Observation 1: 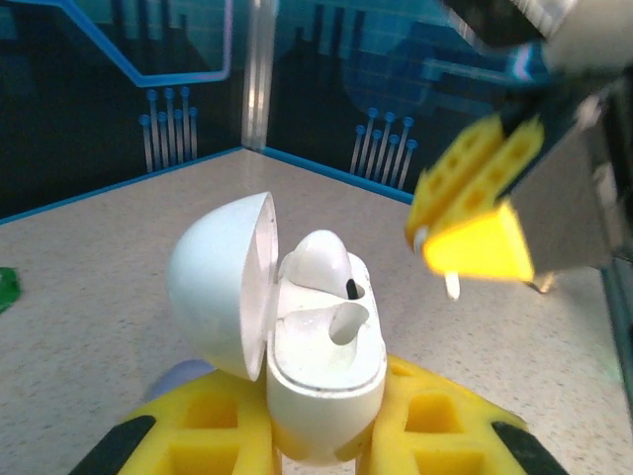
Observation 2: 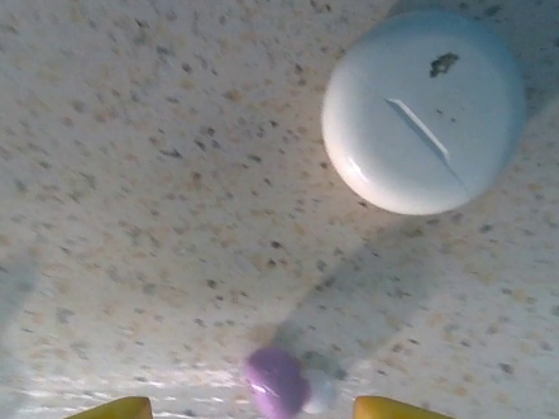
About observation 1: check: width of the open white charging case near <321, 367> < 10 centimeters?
Yes.
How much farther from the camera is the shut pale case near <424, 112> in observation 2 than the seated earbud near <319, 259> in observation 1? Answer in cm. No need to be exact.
4
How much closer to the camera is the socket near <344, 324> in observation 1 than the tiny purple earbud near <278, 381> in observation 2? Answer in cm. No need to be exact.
7
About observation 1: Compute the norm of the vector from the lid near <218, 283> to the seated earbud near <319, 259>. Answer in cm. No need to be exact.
3
